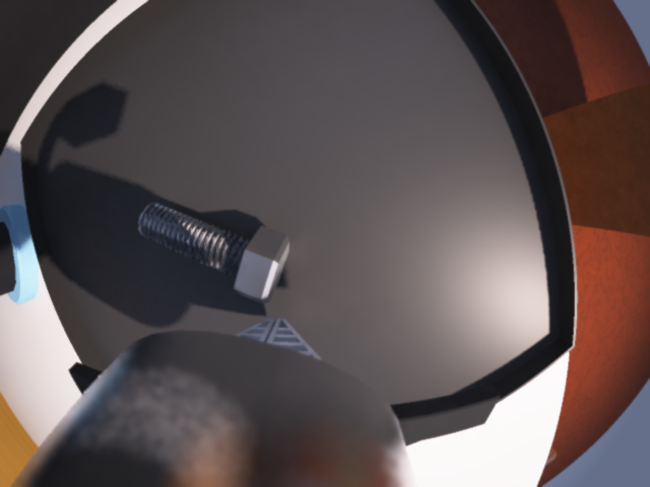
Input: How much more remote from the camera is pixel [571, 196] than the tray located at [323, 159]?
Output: 68.6 cm
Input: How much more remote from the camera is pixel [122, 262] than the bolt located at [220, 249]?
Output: 2.1 cm
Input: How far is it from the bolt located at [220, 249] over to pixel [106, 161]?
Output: 9.7 cm
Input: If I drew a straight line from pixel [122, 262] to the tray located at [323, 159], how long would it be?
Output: 11.8 cm
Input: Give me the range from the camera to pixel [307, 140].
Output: 9.9 cm
